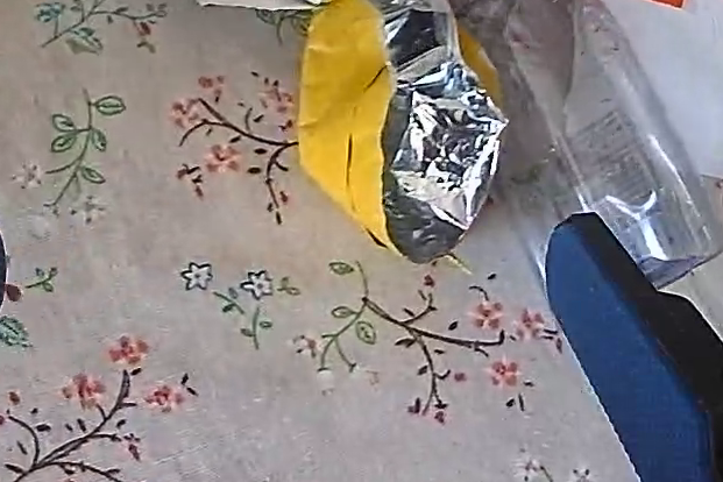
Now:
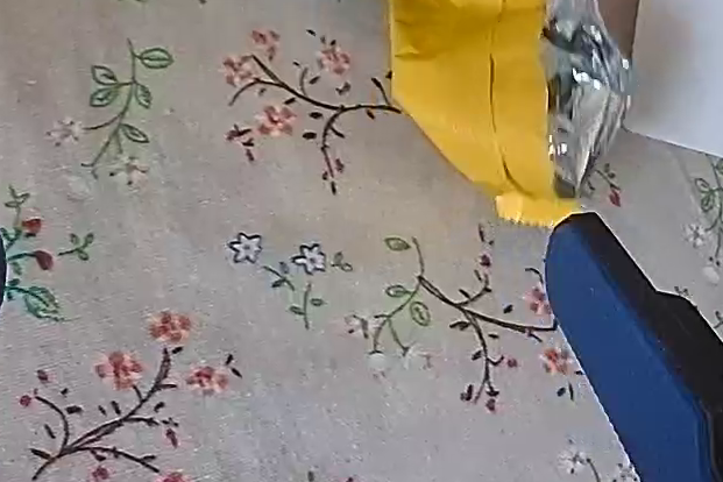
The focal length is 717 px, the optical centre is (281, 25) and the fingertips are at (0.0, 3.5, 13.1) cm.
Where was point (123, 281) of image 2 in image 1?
[85, 309]
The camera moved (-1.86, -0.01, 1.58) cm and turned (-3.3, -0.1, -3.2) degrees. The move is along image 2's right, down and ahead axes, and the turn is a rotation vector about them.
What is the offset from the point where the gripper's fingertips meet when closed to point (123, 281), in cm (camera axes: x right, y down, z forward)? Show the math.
Match in image 1: (85, 309)
Lens distortion: too large to triangulate
Estimated depth ≈ 17.8 cm
Right of the camera ≈ -4.2 cm
Down from the camera ≈ 6.8 cm
Offset = (right, down, depth) − fingertips = (-4.2, 6.8, 17.8) − (0.0, 3.5, 13.1) = (-4.2, 3.3, 4.7) cm
Would the fingertips close on that exact spot? no
